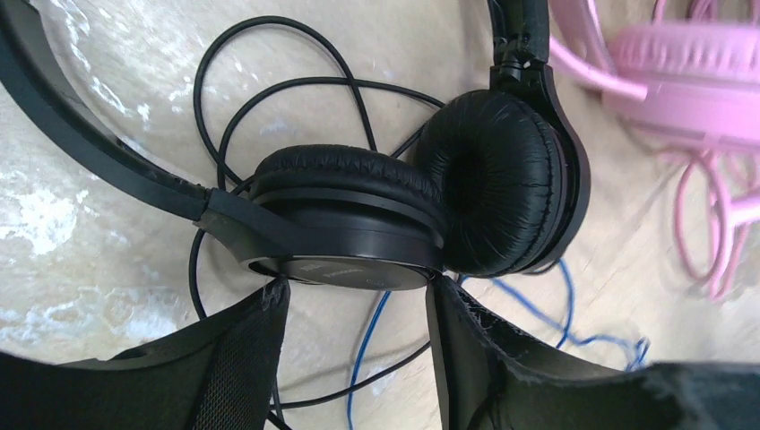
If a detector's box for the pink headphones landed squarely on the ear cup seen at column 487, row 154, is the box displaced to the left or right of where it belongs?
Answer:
left
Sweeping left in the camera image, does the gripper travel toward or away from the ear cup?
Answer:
away from
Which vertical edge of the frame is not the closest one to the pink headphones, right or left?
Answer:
left
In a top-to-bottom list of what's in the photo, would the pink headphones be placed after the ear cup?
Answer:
no
